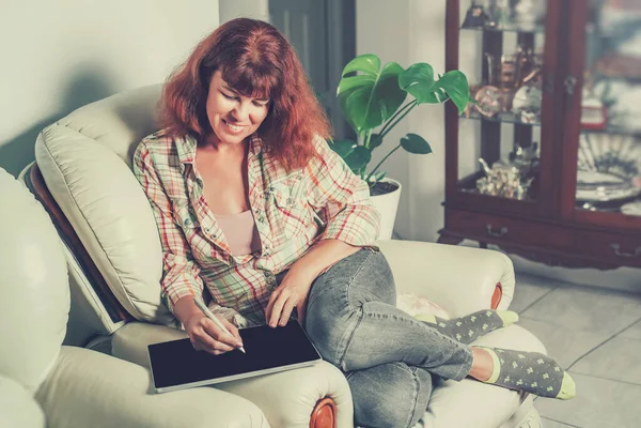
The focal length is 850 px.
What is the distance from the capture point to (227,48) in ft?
5.66

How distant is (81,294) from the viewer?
1.68 metres

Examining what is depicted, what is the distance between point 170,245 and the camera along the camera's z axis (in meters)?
1.80

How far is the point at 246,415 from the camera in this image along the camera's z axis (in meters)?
1.33

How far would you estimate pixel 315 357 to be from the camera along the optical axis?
151cm

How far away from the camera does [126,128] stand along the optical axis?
184 centimetres

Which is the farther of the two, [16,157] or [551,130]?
[551,130]

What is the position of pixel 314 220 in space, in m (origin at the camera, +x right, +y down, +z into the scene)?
(-0.01, 0.02, 1.97)

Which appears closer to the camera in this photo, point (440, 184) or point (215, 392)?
point (215, 392)

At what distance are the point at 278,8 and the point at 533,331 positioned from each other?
1.73 m

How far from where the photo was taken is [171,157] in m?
1.80

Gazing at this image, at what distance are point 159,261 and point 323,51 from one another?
7.45ft

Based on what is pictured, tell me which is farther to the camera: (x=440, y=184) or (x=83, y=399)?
(x=440, y=184)

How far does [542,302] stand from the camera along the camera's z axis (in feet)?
10.0

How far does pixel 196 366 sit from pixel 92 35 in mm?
940

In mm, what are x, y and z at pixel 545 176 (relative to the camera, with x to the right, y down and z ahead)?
(800, -135, 3023)

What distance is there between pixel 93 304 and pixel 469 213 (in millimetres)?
1844

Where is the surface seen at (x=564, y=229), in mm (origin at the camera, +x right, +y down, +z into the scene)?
(874, 55, 3043)

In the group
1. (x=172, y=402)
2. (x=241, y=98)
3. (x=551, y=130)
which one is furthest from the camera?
(x=551, y=130)

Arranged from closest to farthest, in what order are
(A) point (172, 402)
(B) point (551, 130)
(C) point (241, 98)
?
(A) point (172, 402) → (C) point (241, 98) → (B) point (551, 130)

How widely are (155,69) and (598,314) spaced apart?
1730 mm

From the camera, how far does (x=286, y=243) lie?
6.12 ft

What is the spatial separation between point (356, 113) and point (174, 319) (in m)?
1.11
